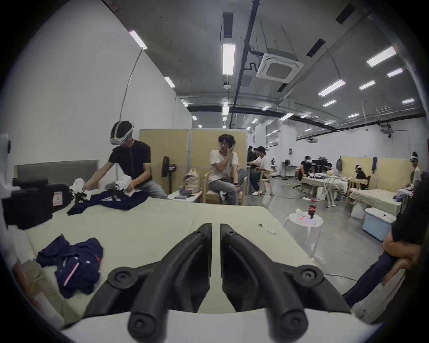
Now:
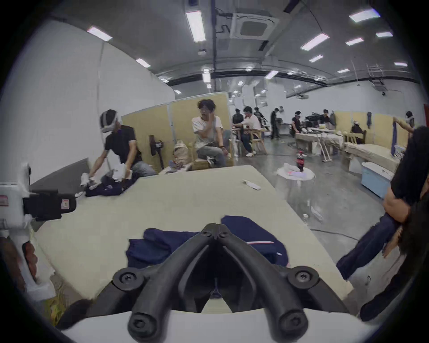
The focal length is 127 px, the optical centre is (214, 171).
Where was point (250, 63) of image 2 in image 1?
[267, 103]
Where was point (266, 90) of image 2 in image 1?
[278, 131]
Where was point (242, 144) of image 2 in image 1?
[250, 182]
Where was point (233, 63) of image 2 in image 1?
[252, 101]
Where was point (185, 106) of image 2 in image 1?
[205, 136]
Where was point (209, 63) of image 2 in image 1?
[230, 96]
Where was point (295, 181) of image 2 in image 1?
[306, 228]
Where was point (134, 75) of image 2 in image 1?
[160, 92]
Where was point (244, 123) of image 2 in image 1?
[256, 162]
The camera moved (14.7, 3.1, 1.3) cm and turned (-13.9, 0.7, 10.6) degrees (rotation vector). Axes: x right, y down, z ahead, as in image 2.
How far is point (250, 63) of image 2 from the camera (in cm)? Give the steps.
Match in image 1: (267, 103)
Lens distortion: too large to triangulate
Estimated depth ~ 521.1 cm
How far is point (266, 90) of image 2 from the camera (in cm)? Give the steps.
Match in image 1: (278, 131)
Lens distortion: too large to triangulate
Estimated depth ~ 620.1 cm
